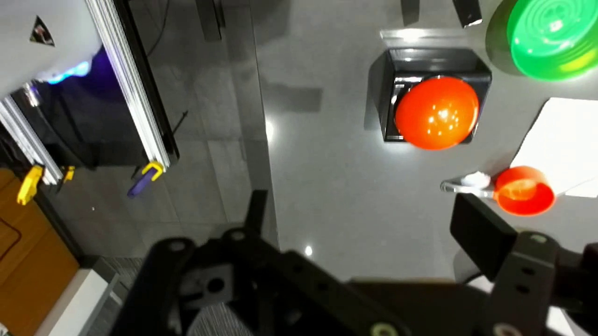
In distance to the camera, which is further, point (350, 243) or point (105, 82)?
point (350, 243)

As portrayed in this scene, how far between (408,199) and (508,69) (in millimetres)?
246

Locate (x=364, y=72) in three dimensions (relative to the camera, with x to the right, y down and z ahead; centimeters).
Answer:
(8.7, -12.8, 45.9)

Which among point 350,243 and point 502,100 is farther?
point 350,243

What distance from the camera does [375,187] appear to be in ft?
1.895

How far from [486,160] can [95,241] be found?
2358 mm

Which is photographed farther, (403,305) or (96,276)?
(96,276)

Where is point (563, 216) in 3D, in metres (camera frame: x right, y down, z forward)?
(0.450, 0.083, 0.585)

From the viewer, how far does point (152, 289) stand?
0.291 ft

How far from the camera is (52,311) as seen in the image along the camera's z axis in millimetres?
1974

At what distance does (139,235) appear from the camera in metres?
2.118

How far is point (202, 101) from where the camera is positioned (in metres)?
1.464

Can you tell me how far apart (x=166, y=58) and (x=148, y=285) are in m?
1.431

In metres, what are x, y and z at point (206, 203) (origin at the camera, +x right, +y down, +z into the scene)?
(-0.508, 0.196, 1.875)

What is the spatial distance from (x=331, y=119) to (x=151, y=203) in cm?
169.3

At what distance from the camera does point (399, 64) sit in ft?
1.305

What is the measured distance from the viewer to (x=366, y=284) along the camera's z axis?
0.314ft

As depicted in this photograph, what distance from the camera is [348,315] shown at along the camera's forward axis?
0.073m

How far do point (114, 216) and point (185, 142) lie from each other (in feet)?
2.630

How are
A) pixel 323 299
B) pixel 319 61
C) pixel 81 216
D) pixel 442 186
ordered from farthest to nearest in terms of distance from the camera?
pixel 81 216, pixel 442 186, pixel 319 61, pixel 323 299

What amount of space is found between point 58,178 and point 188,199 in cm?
117.7

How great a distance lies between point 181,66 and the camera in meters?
1.371

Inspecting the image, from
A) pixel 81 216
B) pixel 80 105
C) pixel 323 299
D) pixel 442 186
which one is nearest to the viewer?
pixel 323 299
